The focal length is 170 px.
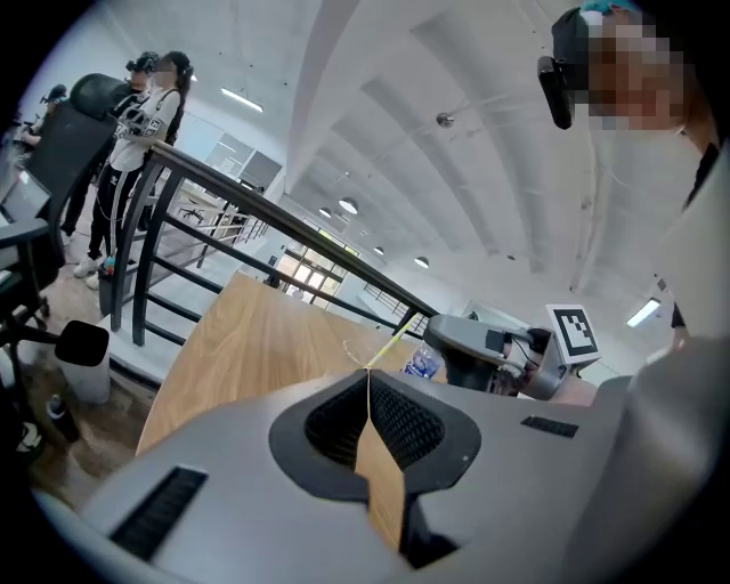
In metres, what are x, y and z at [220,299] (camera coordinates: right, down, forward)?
(-0.361, 0.026, 0.353)

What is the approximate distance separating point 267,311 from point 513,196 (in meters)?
4.432

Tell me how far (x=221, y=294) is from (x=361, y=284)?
8.070 m

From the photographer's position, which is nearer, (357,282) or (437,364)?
(437,364)

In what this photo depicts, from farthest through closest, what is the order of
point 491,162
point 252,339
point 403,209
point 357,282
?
1. point 357,282
2. point 403,209
3. point 491,162
4. point 252,339

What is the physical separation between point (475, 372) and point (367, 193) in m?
6.616

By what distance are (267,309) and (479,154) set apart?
3994 mm

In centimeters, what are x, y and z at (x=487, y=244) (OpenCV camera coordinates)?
(388.0, -142.3, 475.5)

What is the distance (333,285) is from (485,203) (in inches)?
275.01

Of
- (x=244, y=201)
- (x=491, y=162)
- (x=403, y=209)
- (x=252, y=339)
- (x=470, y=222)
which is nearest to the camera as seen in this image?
(x=252, y=339)

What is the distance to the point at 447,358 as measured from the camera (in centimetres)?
19.4

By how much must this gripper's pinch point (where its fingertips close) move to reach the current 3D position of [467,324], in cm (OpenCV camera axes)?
(10.6, -1.3, 6.7)

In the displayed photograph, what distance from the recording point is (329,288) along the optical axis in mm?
8386

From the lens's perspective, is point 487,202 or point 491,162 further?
point 487,202

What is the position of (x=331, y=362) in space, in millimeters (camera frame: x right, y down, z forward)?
(-89, 186, 413)

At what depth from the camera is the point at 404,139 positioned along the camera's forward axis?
297.9cm

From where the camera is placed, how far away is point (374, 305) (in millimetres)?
8269

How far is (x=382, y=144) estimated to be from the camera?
3383mm

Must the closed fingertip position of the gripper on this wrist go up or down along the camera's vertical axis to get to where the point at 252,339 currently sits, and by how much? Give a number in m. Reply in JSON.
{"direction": "down", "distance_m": 0.053}

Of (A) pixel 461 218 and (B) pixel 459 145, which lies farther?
(A) pixel 461 218

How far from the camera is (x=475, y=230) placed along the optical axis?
4590 millimetres

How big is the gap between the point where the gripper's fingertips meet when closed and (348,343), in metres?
0.480

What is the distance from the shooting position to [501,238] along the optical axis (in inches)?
161.36

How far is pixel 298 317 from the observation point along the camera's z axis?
535mm

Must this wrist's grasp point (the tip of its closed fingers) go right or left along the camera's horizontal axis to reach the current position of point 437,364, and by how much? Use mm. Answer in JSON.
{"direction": "right", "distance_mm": 145}

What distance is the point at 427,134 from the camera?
260.1 cm

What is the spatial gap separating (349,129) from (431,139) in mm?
2043
